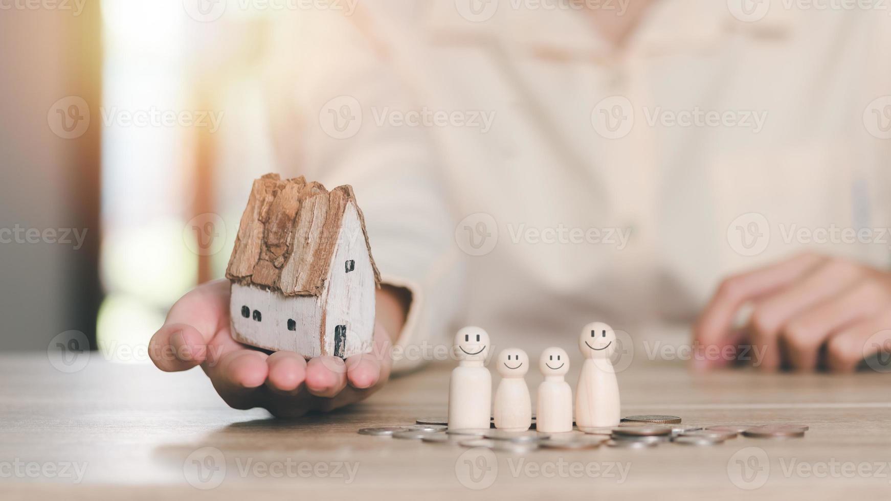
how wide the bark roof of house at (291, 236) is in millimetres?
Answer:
approximately 60 mm
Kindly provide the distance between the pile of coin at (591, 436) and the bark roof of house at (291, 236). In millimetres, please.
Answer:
approximately 141 mm
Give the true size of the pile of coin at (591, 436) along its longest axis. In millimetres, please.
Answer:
approximately 170 mm
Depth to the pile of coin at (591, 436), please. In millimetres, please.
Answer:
approximately 411 mm
